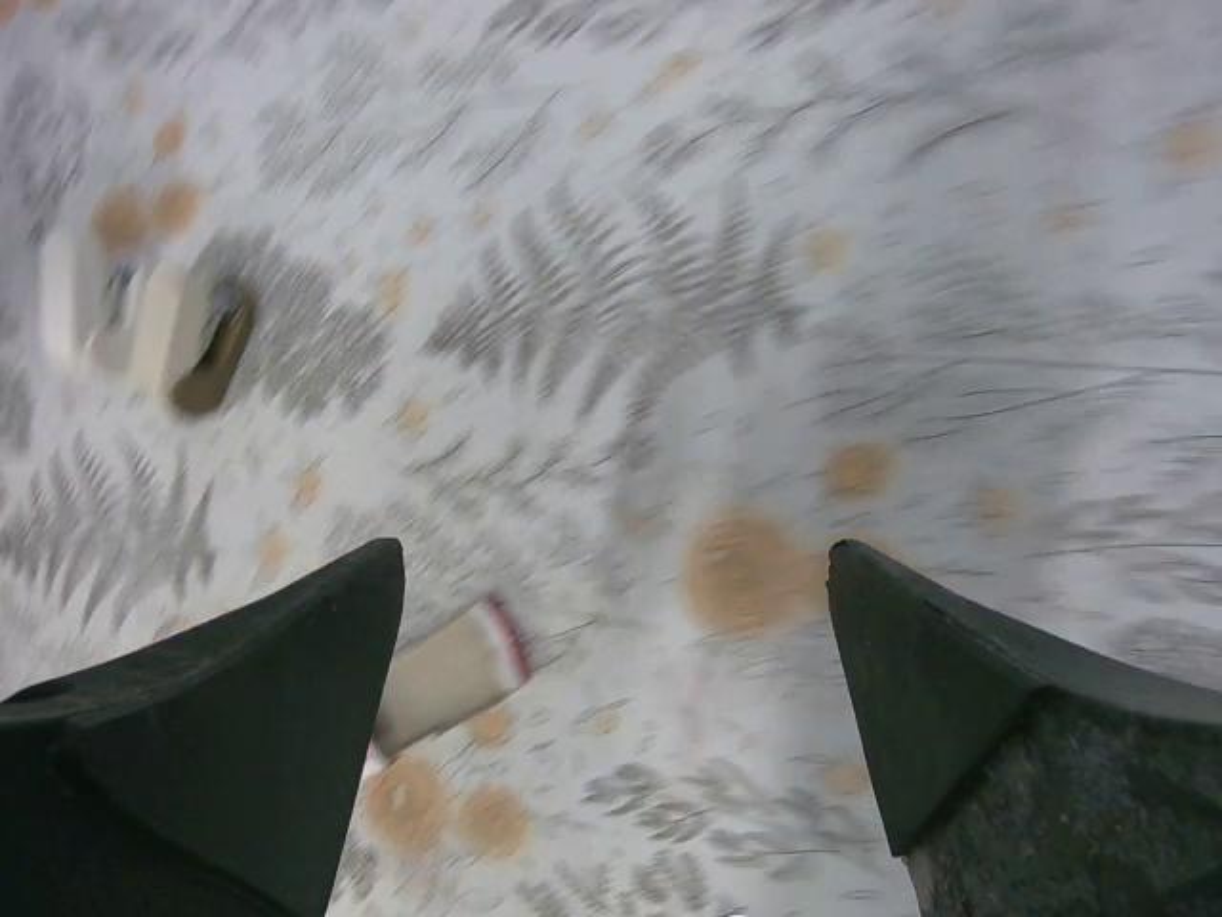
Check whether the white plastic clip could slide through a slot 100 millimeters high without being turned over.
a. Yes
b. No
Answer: a. Yes
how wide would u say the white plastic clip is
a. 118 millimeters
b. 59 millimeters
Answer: b. 59 millimeters
